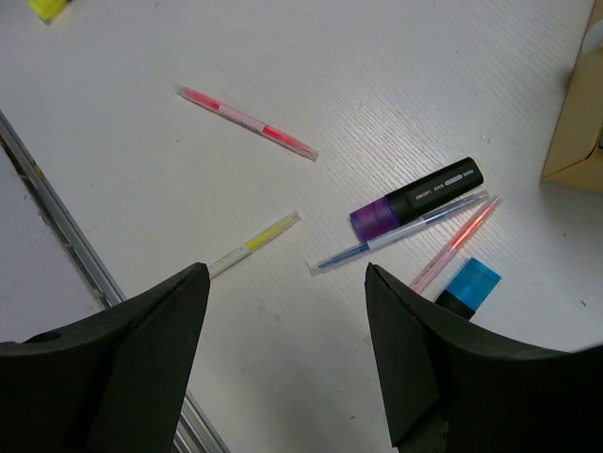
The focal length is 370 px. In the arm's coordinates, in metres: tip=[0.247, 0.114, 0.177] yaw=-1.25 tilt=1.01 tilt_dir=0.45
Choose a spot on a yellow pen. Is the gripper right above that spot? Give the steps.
Yellow pen: at (285, 222)
Where the gripper would land: (332, 273)
Offset right in the picture ≈ -0.040 m
Offset up in the picture ≈ 0.043 m
Picture right, in the arm's axes = (cos(yaw), sin(yaw)) = (cos(-1.25), sin(-1.25)) = (0.315, -0.949)
Picture up, in the arm's axes = (-sin(yaw), cos(yaw)) = (0.949, 0.315)
Move = offset right × picture right + offset up × picture up = -0.040 × (0.315, -0.949) + 0.043 × (0.949, 0.315) = (0.028, 0.052) m
Goal = tip + move = (0.247, 0.114) + (0.028, 0.052) = (0.275, 0.166) m
Distance to move = √(0.028² + 0.052²) = 0.059 m
Lined up (within 0.02 m)? 0.059 ≥ 0.02, so no
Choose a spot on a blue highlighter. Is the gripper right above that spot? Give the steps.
Blue highlighter: at (476, 280)
Where the gripper would land: (332, 273)
Offset right in the picture ≈ 0.110 m
Offset up in the picture ≈ -0.005 m
Picture right, in the arm's axes = (cos(yaw), sin(yaw)) = (cos(-1.25), sin(-1.25)) = (0.315, -0.949)
Picture up, in the arm's axes = (-sin(yaw), cos(yaw)) = (0.949, 0.315)
Move = offset right × picture right + offset up × picture up = 0.110 × (0.315, -0.949) + (-0.005) × (0.949, 0.315) = (0.030, -0.106) m
Goal = tip + move = (0.247, 0.114) + (0.030, -0.106) = (0.277, 0.008) m
Distance to move = √(0.030² + (-0.106)²) = 0.110 m
Lined up (within 0.02 m)? 0.110 ≥ 0.02, so no
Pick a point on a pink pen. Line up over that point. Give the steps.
Pink pen: at (208, 103)
Where the gripper would land: (332, 273)
Offset right in the picture ≈ -0.114 m
Offset up in the picture ≈ 0.154 m
Picture right, in the arm's axes = (cos(yaw), sin(yaw)) = (cos(-1.25), sin(-1.25)) = (0.315, -0.949)
Picture up, in the arm's axes = (-sin(yaw), cos(yaw)) = (0.949, 0.315)
Move = offset right × picture right + offset up × picture up = -0.114 × (0.315, -0.949) + 0.154 × (0.949, 0.315) = (0.110, 0.157) m
Goal = tip + move = (0.247, 0.114) + (0.110, 0.157) = (0.357, 0.271) m
Distance to move = √(0.110² + 0.157²) = 0.192 m
Lined up already (within 0.02 m)? 0.192 ≥ 0.02, so no
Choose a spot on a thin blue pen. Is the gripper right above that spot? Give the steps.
Thin blue pen: at (459, 207)
Where the gripper would land: (332, 273)
Offset right in the picture ≈ 0.101 m
Offset up in the picture ≈ 0.053 m
Picture right, in the arm's axes = (cos(yaw), sin(yaw)) = (cos(-1.25), sin(-1.25)) = (0.315, -0.949)
Picture up, in the arm's axes = (-sin(yaw), cos(yaw)) = (0.949, 0.315)
Move = offset right × picture right + offset up × picture up = 0.101 × (0.315, -0.949) + 0.053 × (0.949, 0.315) = (0.082, -0.079) m
Goal = tip + move = (0.247, 0.114) + (0.082, -0.079) = (0.329, 0.035) m
Distance to move = √(0.082² + (-0.079)²) = 0.114 m
Lined up (within 0.02 m)? 0.114 ≥ 0.02, so no
